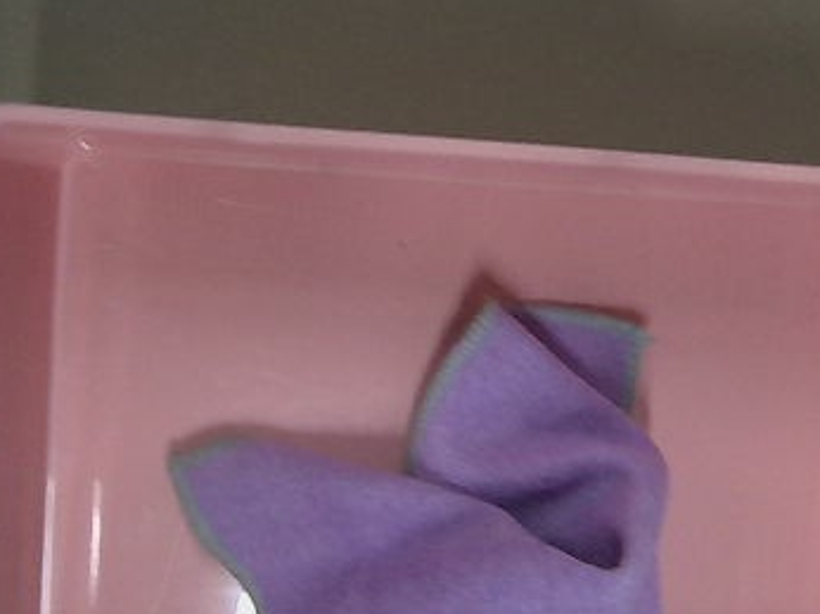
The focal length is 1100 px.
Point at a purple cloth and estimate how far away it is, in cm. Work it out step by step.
Pixel: (458, 610)
Endpoints: (218, 554), (654, 546)
Span in the image = √((654 − 218)² + (554 − 546)²) = 436 px
Physical span ≈ 14.3 cm
Distance from the camera = focal length × physical span / span in the image = 1100 × 14.3 / 436 = 36.1 cm
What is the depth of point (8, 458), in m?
0.329
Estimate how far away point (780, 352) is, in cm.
39.6
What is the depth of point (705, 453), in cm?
39.6
